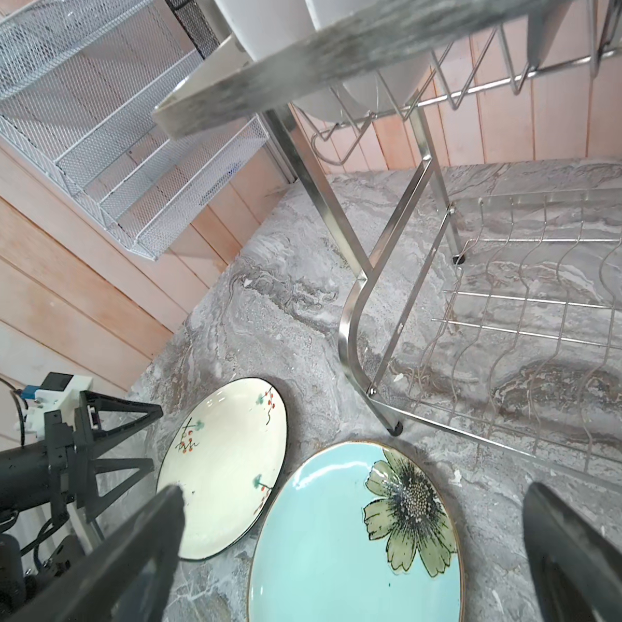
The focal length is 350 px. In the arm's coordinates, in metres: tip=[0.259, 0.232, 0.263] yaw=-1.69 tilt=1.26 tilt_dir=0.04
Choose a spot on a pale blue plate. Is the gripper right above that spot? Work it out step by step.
Pale blue plate: at (351, 537)
Spot straight below the gripper: (501, 605)
Error right in the image ≈ -0.122 m
Error up in the image ≈ 0.049 m
Image right, in the arm's axes = (cos(yaw), sin(yaw)) = (cos(-1.69), sin(-1.69)) = (-0.119, -0.993)
Image up, in the arm's axes = (-sin(yaw), cos(yaw)) = (0.993, -0.119)
Move = error right * image right + error up * image up = -0.122 * (-0.119, -0.993) + 0.049 * (0.993, -0.119) = (0.063, 0.115) m
Target = tip + move = (0.259, 0.232) + (0.063, 0.115) = (0.322, 0.347) m
Length of the move = sqrt(0.063^2 + 0.115^2) = 0.131 m
Lined up (within 0.02 m)? 0.131 >= 0.02, so no
